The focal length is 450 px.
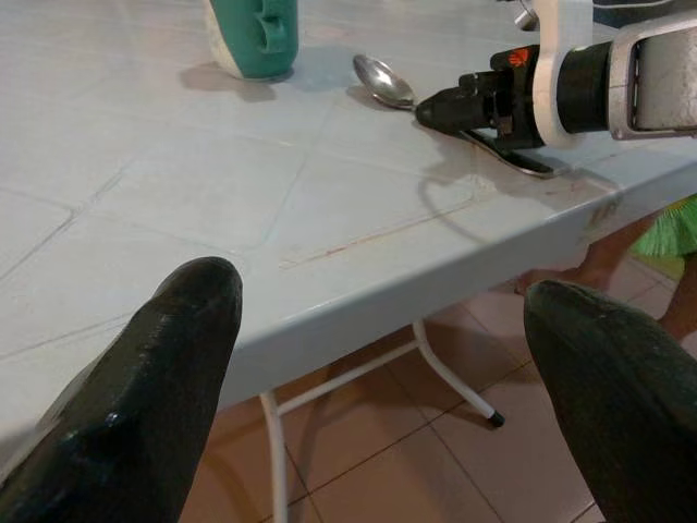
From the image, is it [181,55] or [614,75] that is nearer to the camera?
[614,75]

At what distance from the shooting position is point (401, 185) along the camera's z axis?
26.5 cm

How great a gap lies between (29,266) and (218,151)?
129 millimetres

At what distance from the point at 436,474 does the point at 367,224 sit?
753 millimetres

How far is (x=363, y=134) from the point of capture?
0.31m

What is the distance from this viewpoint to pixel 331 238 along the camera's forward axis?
0.23 m

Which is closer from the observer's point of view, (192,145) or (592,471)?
(592,471)

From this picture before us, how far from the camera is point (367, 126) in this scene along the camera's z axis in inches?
12.73

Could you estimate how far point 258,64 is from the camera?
36.3 cm

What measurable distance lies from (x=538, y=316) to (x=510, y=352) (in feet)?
3.27

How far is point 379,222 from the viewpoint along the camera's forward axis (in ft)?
0.78

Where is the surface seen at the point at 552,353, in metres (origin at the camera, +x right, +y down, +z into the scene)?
(0.039, 0.019, 0.086)

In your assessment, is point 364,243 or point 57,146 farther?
point 57,146

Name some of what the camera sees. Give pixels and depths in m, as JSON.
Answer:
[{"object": "spoon", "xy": [382, 80], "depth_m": 0.353}, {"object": "mug", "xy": [256, 38], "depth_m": 0.346}]

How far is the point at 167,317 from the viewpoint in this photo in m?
0.07

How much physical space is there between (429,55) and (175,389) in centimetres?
46.0

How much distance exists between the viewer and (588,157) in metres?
0.30

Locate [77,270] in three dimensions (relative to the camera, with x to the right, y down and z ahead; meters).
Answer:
(-0.128, 0.006, 0.204)
